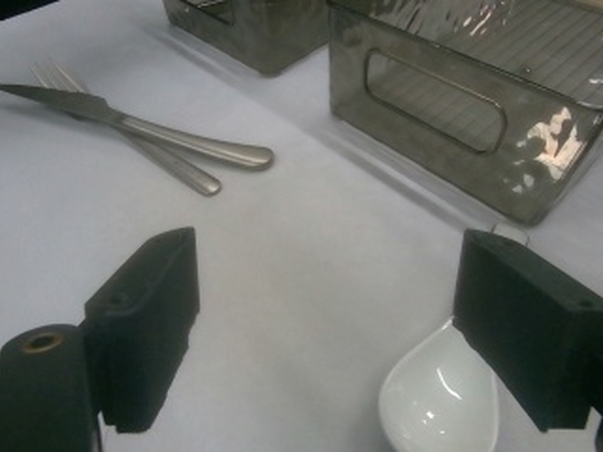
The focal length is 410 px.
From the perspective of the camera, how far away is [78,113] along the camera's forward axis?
0.942ft

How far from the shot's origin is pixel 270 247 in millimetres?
220

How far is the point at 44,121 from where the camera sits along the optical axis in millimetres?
298

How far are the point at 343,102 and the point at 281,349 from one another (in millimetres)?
162

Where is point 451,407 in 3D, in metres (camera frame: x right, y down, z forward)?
(0.059, 0.072, 0.163)

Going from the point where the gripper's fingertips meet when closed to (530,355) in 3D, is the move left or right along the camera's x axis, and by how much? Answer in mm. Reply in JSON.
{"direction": "right", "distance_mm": 36}

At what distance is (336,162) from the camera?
0.256 meters

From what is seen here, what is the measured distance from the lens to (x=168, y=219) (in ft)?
0.771

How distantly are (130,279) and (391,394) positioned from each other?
4.78 inches

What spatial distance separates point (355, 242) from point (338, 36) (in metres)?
0.118

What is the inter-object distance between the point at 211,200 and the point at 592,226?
0.682 ft

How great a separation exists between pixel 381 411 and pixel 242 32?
0.887ft

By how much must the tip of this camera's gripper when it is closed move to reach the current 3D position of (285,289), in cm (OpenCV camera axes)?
(-1.4, 2.5, 9.2)

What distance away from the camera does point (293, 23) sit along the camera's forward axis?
0.300 metres

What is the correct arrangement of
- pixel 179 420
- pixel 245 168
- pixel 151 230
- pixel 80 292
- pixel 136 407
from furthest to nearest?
pixel 245 168 → pixel 151 230 → pixel 80 292 → pixel 179 420 → pixel 136 407

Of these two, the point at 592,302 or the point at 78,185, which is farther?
the point at 78,185

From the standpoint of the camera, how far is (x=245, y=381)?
0.582 feet

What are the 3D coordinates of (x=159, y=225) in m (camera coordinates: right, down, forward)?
(-0.082, 0.000, 0.233)

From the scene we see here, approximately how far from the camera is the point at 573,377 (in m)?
0.070

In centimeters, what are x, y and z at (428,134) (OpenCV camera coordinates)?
(6.9, -5.0, 22.6)

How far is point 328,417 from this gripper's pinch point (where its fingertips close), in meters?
0.090

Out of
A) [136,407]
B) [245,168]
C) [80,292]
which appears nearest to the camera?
[136,407]

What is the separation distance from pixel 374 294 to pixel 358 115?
120mm

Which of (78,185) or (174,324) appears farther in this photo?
(78,185)

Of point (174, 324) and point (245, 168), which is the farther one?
point (245, 168)

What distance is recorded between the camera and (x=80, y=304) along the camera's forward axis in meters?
0.204

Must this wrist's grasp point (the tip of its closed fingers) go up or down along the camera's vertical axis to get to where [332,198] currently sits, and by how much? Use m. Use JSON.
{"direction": "up", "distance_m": 0.022}
